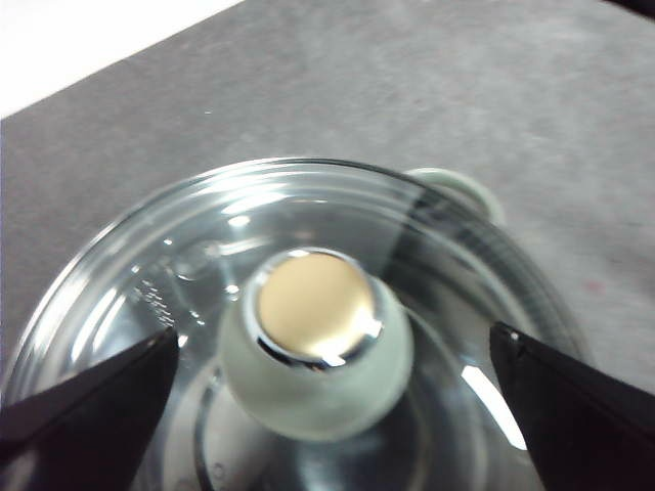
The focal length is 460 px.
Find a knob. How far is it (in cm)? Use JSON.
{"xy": [317, 343], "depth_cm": 15.4}
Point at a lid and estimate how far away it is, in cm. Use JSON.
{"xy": [185, 256], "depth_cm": 24.4}
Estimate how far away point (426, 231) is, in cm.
26.6
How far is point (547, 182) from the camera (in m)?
0.458
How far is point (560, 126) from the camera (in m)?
0.505
